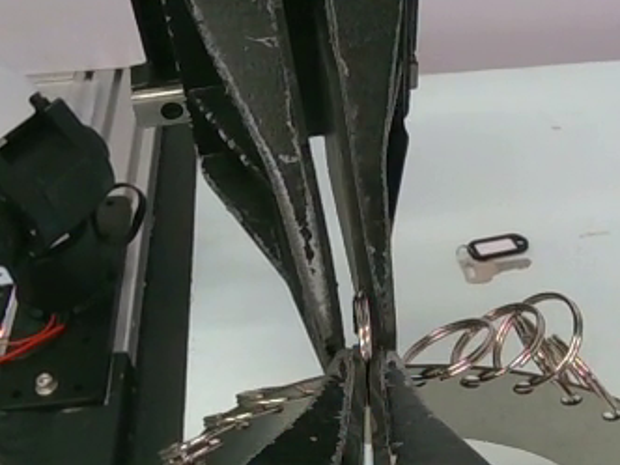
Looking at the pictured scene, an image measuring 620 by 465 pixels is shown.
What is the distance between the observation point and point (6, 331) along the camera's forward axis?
52.8 cm

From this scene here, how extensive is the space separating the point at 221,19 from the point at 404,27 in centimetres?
3.8

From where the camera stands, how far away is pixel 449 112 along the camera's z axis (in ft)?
2.248

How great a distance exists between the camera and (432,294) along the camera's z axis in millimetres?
525

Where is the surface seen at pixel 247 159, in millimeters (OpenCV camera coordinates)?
(-15, -17, 177)

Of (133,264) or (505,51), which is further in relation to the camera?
(505,51)

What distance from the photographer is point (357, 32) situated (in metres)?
0.150

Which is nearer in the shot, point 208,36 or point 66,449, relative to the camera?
point 208,36

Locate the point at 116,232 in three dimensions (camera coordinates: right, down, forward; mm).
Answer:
(-147, 1, 574)

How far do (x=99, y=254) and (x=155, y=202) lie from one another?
117 mm

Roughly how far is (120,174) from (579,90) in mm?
435

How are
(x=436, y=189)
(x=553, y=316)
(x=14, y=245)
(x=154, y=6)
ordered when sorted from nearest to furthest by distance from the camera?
(x=154, y=6) < (x=14, y=245) < (x=553, y=316) < (x=436, y=189)

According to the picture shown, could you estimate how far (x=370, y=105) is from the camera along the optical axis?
5.94 inches

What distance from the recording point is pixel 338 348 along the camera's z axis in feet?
0.511

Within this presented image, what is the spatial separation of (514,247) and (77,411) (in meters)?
0.330

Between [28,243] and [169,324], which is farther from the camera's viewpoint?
[169,324]

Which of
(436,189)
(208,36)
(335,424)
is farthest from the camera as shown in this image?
(436,189)

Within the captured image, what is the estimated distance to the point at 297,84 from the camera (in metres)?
0.157

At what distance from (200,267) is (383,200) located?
42.6cm

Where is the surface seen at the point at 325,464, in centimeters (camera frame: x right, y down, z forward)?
(0.2, 2.8, 8.6)

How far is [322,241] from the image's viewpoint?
153 millimetres

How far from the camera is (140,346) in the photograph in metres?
0.523

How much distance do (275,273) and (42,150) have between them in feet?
0.608
